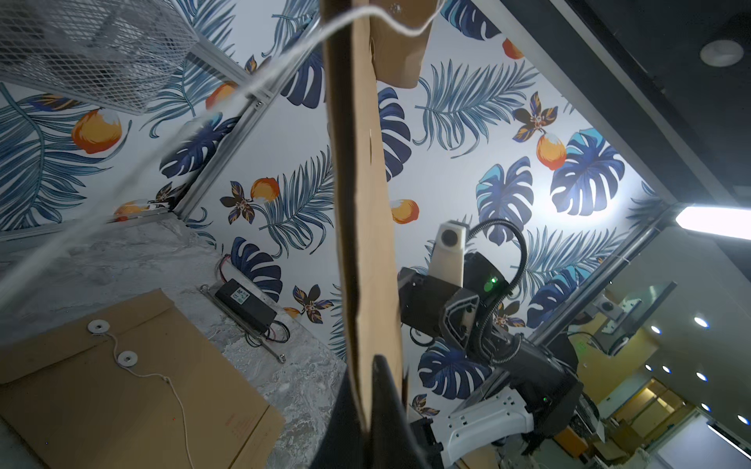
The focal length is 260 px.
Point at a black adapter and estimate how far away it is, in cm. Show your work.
Location: (246, 305)
Opposite edges: (221, 286), (269, 324)
Size in the image = √((269 - 221)² + (324 - 286)²) = 61 px
Physical size ≈ 13.7 cm
Distance = focal length × physical size / size in the image = 260 × 13.7 / 61 = 58.4 cm
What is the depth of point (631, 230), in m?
0.743
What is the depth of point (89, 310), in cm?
39.7
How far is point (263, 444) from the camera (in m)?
0.431
